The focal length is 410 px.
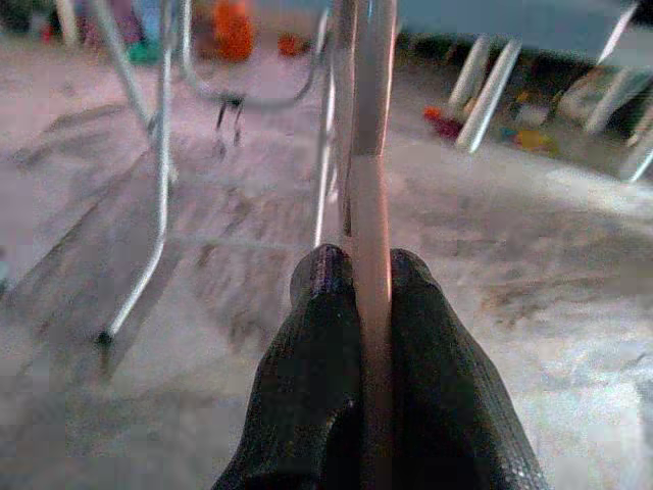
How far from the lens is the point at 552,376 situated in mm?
952

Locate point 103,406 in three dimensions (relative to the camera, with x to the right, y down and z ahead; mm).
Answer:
(-427, 318, 786)

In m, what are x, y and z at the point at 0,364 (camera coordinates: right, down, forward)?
(-0.647, 0.246, 0.818)

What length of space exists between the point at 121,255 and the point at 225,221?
0.283 meters

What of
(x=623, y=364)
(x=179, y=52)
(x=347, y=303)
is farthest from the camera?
(x=623, y=364)

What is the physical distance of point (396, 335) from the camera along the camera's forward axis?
6.6 centimetres

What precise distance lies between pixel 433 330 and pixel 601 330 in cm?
125.2

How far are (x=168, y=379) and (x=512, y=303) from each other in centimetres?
86.5

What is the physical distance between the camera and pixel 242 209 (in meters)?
1.215

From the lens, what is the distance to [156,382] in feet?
2.704

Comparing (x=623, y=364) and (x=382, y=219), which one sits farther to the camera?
(x=623, y=364)

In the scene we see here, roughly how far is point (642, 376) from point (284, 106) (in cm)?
104.7

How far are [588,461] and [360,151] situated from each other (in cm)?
101.2

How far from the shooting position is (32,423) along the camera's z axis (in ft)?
2.489

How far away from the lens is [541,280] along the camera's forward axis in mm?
1182

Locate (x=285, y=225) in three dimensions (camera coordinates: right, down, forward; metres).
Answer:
(-0.119, -0.045, 1.193)

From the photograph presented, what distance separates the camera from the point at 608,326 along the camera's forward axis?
108.9 cm

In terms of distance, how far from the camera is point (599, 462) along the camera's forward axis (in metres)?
0.825

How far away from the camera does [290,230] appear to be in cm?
118.2

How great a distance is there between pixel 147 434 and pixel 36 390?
24.2 cm

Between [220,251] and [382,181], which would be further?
[220,251]

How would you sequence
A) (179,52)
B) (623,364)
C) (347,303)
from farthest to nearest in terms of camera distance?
1. (623,364)
2. (179,52)
3. (347,303)
